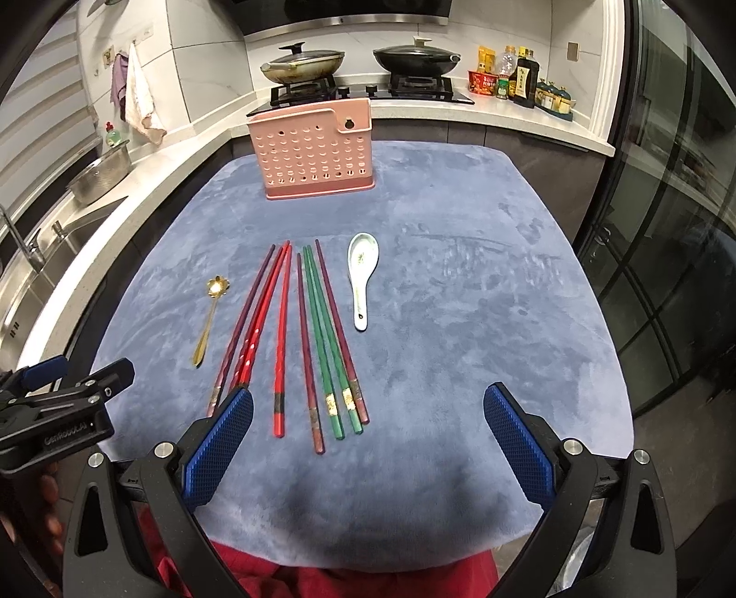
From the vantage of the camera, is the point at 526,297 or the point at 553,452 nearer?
the point at 553,452

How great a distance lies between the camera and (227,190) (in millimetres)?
489

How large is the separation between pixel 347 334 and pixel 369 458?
0.120 m

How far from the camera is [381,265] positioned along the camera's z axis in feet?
1.079

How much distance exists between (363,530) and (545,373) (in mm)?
212

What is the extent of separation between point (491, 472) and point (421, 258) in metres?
0.244

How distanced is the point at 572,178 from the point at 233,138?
1163 millimetres

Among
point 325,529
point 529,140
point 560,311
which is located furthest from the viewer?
point 529,140

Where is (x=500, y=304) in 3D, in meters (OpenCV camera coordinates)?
(0.140, -0.005, 0.285)

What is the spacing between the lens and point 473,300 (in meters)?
0.291

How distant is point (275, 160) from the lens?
38.5 cm

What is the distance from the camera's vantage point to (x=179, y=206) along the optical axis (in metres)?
0.541

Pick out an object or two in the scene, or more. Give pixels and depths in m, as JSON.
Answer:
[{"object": "pink perforated utensil holder", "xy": [315, 151], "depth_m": 0.376}, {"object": "white ceramic spoon", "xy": [361, 275], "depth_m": 0.314}, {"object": "gold flower-bowl spoon", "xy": [208, 317], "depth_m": 0.298}]

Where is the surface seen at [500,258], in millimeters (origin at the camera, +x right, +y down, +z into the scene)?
(163, -64, 327)

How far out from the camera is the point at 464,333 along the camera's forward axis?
0.267 meters

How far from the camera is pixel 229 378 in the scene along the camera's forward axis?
252 millimetres

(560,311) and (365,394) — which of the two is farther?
(560,311)

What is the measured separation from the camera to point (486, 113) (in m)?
0.634
